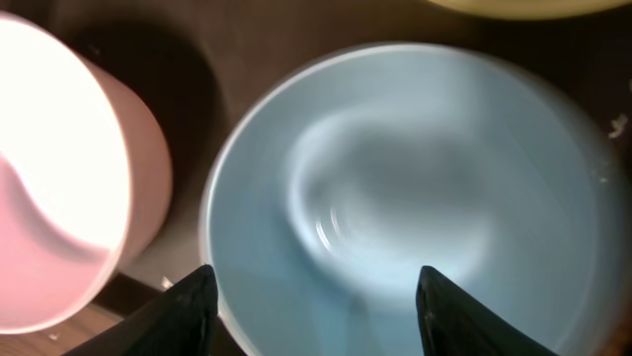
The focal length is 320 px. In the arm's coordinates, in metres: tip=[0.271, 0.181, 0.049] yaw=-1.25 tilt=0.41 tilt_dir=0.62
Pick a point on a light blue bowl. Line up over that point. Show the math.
Light blue bowl: pixel (413, 159)
Spot straight below the gripper: (328, 248)
Offset right in the picture ≈ 0.038 m
Offset up in the picture ≈ 0.040 m
Picture right, in the arm's axes = (cos(yaw), sin(yaw)) = (cos(-1.25), sin(-1.25)) = (0.315, -0.949)
Picture up, in the arm's axes = (-sin(yaw), cos(yaw)) = (0.949, 0.315)
Move = offset right × picture right + offset up × picture up = 0.038 × (0.315, -0.949) + 0.040 × (0.949, 0.315) = (0.050, -0.023) m
New position = tip + move = (0.271, 0.181) + (0.050, -0.023) = (0.321, 0.158) m
Distance to move = √(0.050² + (-0.023)²) = 0.055 m
Lined up before the move (within 0.02 m)? 0.055 ≥ 0.02, so no
